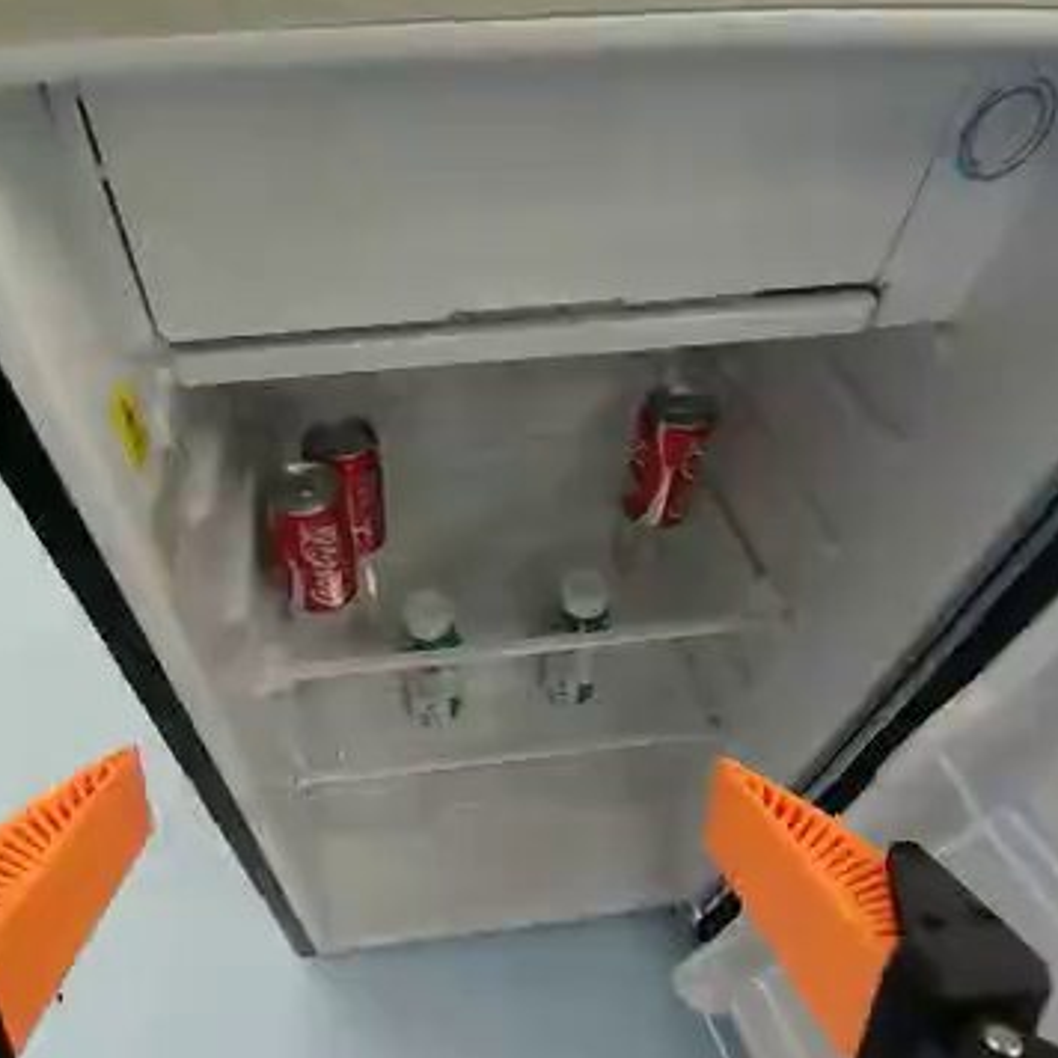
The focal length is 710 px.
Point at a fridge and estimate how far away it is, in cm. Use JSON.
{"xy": [964, 182], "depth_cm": 30.0}
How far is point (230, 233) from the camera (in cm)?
27.4
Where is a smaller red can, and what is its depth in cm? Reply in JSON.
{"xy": [343, 444], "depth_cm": 51.4}
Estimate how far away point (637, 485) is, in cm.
58.0
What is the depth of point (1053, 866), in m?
0.30
